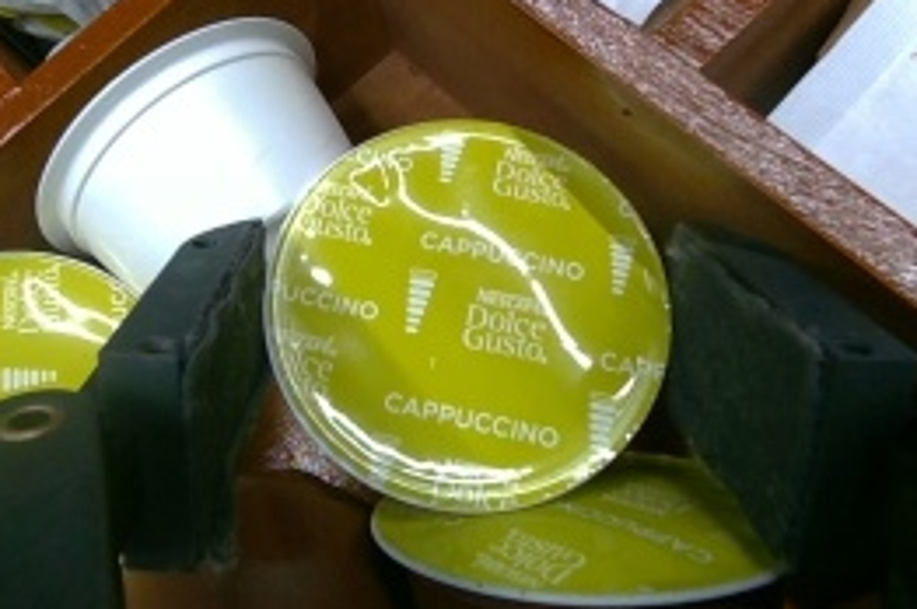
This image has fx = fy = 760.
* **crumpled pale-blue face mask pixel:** crumpled pale-blue face mask not found
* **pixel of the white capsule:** (183,148)
